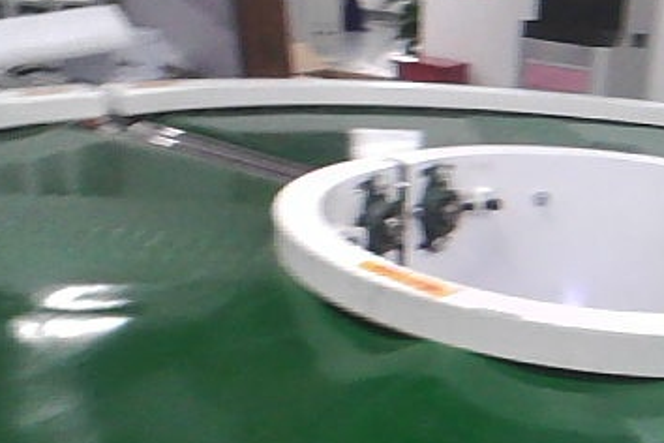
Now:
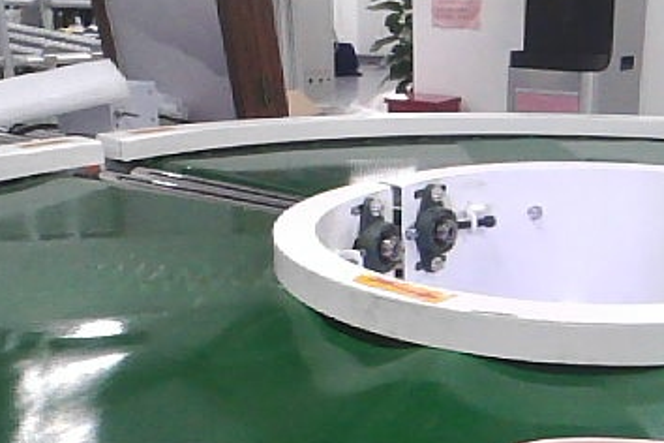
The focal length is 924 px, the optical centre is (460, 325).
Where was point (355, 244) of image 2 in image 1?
[358, 221]
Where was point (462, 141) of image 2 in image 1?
[470, 116]
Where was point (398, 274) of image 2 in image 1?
[401, 256]
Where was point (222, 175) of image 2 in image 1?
[224, 135]
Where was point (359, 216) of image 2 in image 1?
[363, 193]
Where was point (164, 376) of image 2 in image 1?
[159, 354]
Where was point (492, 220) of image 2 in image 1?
[498, 203]
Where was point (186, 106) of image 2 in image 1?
[188, 58]
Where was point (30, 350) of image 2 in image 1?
[24, 313]
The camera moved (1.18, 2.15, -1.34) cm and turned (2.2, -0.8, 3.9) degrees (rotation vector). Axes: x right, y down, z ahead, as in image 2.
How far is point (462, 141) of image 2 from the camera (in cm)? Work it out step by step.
Same point in image 1: (470, 116)
Lens distortion: small
With the camera's turn undone = (470, 116) rotated by (-2.2, 0.8, -3.9) degrees = (470, 152)
Parallax in y = 152 - 141 = 11 px
Pixels from centre = 152 - 325 = -173 px
Depth = (focal length × move down - pixels from centre × move ahead) / parallax = (924 × 2.15 - (-173) × (-1.34)) / 11 = (1986.6 - 231.82) / 11 = 1754.78 / 11 = 159.5 cm
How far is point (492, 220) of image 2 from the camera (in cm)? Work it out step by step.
Same point in image 1: (498, 203)
Lens distortion: small
With the camera's turn undone = (498, 203) rotated by (-2.2, 0.8, -3.9) degrees = (504, 236)
Parallax in y = 236 - 220 = 16 px
Pixels from centre = 236 - 325 = -89 px
Depth = (focal length × move down - pixels from centre × move ahead) / parallax = (924 × 2.15 - (-89) × (-1.34)) / 16 = (1986.6 - 119.26) / 16 = 1867.34 / 16 = 116.7 cm
